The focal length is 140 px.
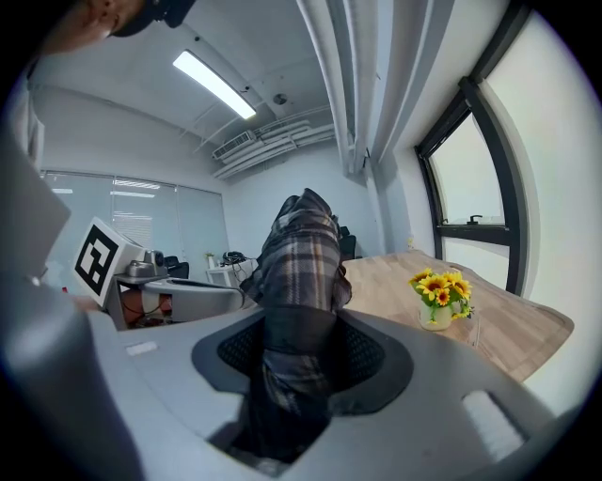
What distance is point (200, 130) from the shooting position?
187.4 centimetres

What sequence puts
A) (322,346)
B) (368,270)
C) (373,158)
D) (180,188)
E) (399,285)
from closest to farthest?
(322,346), (399,285), (368,270), (373,158), (180,188)

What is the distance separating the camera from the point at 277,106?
1799mm

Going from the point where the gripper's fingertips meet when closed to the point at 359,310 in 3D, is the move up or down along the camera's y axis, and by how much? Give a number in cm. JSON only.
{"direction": "down", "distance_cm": 24.4}

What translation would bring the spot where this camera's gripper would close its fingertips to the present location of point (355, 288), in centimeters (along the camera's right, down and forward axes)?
(29.8, 23.2, 63.0)

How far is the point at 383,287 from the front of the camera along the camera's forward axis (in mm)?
650

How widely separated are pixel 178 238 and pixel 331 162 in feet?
10.02

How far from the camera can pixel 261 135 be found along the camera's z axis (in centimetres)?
224.8

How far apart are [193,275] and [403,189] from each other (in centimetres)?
327.8

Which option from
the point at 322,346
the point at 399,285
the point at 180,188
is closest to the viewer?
the point at 322,346

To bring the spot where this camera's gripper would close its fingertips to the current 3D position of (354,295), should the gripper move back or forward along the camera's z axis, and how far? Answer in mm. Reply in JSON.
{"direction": "forward", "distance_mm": 553}

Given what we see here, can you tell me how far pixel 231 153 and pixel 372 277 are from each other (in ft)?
9.99

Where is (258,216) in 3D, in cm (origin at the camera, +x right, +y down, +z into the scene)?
(-94.2, -45.2, 290.3)

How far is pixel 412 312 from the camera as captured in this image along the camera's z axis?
0.39 meters

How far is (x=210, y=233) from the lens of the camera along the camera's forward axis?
8.537ft

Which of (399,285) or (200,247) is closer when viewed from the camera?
(399,285)

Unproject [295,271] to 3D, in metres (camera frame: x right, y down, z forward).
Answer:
(-0.004, 0.019, 0.080)

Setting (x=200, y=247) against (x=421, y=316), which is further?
(x=200, y=247)

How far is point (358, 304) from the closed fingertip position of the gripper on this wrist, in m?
0.57

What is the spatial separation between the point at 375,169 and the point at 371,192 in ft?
1.45

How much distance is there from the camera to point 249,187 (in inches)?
116.83

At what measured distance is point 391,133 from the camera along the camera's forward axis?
1.09 meters

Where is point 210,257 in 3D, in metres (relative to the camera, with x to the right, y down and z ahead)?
(-1.746, 0.380, 2.387)

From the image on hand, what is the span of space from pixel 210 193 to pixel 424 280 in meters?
3.51

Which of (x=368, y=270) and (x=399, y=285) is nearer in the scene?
(x=399, y=285)

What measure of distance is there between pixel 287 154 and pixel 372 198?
1.97 m

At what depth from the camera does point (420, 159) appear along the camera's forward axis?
3.420 ft
